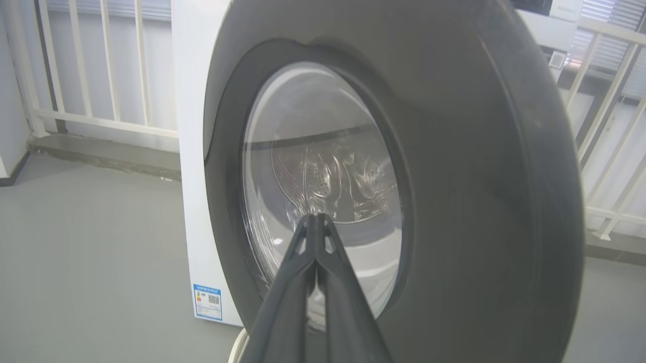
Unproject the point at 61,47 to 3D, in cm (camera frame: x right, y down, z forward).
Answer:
(-126.7, -61.8, 113.4)

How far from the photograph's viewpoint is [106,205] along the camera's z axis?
98.0cm

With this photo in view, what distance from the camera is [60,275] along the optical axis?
25.62 inches

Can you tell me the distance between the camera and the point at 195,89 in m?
0.405

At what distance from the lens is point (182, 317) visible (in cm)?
60.4

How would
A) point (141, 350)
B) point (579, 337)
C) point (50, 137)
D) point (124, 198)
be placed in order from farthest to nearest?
point (50, 137), point (124, 198), point (579, 337), point (141, 350)

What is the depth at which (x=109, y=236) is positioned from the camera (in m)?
0.826

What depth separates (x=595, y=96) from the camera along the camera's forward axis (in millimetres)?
1021

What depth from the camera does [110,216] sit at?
929 millimetres

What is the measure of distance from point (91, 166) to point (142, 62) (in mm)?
649

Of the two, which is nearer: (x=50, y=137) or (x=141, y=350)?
(x=141, y=350)

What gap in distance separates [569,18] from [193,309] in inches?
36.57

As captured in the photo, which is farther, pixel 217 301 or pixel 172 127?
pixel 172 127

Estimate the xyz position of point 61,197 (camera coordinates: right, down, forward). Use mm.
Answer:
(-1077, 95, 985)

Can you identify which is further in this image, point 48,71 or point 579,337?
point 48,71

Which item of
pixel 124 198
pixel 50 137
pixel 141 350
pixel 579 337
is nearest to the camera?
pixel 141 350

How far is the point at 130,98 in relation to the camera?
116.3 centimetres

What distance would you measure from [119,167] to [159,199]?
1.204 ft

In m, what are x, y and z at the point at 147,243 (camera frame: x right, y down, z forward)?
(-0.584, 0.230, 0.819)

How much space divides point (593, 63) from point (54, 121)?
8.579 feet

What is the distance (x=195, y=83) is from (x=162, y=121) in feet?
3.210

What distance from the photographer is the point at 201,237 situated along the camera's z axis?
0.501 m

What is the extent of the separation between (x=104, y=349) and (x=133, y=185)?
2.768ft
